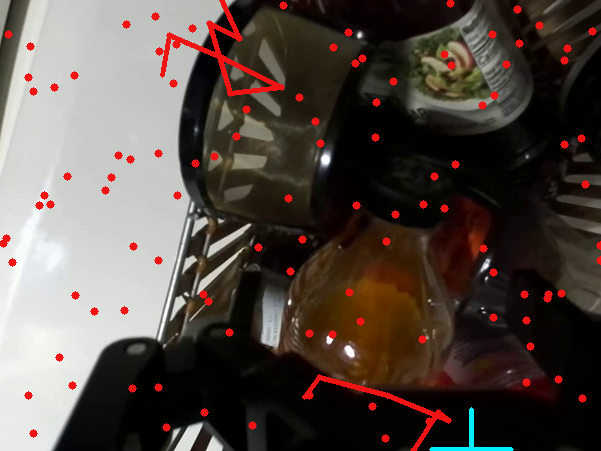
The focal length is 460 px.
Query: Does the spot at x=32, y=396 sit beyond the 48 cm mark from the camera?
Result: no
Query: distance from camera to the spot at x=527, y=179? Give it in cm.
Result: 22.9
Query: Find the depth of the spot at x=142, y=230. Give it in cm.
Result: 27.6
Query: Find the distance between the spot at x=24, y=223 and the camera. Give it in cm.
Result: 27.0
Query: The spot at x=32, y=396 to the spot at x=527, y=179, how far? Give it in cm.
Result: 32.3
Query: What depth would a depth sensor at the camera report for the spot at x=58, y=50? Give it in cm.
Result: 24.7
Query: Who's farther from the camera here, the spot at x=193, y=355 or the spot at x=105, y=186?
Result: spot at x=105, y=186
